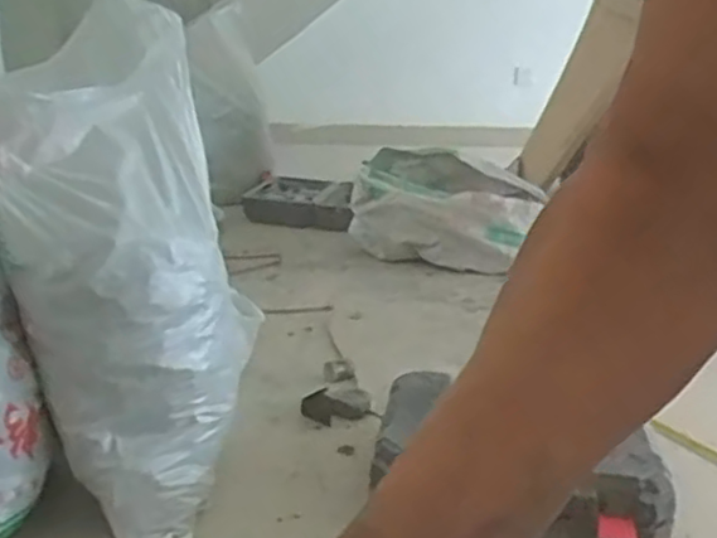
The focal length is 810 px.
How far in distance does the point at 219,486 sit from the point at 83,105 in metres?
0.574

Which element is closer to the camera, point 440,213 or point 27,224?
point 27,224

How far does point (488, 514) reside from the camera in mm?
301

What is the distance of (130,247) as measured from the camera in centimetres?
104.2

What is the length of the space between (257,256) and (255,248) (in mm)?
43

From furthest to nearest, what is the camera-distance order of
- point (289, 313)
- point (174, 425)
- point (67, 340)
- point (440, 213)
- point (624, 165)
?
1. point (440, 213)
2. point (289, 313)
3. point (174, 425)
4. point (67, 340)
5. point (624, 165)

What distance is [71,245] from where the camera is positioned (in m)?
1.071

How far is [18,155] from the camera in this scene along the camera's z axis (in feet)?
3.504

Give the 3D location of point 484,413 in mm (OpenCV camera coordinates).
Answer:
(48, 55, 309)

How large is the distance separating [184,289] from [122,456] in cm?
23.7

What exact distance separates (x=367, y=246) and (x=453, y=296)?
0.318 meters

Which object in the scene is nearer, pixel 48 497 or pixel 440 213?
pixel 48 497

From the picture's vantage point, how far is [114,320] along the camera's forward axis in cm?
103.2

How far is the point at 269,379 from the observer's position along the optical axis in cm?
154.4

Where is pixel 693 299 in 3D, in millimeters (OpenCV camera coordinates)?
(136, 12, 331)

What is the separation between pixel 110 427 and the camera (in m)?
1.073

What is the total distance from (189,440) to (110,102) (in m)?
0.474

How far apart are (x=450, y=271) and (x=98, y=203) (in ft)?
4.005

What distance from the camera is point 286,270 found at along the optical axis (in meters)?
2.137

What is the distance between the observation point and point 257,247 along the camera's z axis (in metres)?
2.281

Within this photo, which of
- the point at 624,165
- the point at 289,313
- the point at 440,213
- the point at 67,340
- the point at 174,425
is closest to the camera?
the point at 624,165

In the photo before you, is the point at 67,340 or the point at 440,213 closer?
the point at 67,340

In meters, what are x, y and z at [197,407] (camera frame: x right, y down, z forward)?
(-0.225, 0.193, 1.135)
